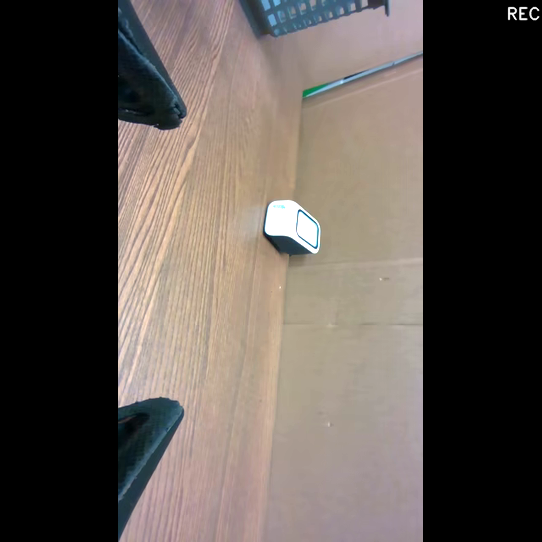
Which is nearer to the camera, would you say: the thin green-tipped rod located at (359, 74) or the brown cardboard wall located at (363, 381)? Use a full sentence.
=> Out of the thin green-tipped rod located at (359, 74) and the brown cardboard wall located at (363, 381), closest to the camera is the brown cardboard wall.
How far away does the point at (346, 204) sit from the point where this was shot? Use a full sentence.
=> The camera sees the point at (346, 204) at a depth of 28.6 inches.
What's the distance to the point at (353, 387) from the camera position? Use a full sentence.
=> From the lens, the point at (353, 387) is about 21.1 inches away.
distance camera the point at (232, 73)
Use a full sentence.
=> The camera sees the point at (232, 73) at a depth of 20.6 inches.
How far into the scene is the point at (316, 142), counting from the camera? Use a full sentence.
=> Seen from the camera, the point at (316, 142) lies at a depth of 34.9 inches.
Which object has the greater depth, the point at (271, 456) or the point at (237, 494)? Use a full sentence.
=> In this photo, of the point at (271, 456) and the point at (237, 494), the more distant one is the point at (271, 456).
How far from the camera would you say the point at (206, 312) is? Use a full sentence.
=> The point at (206, 312) sits 15.7 inches from the camera.
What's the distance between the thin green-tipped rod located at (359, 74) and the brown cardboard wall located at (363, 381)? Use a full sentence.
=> Between the thin green-tipped rod located at (359, 74) and the brown cardboard wall located at (363, 381), the distance is 39.2 inches.
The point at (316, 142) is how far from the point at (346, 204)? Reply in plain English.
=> Straight-line distance, the point at (346, 204) to the point at (316, 142): 11.5 inches.
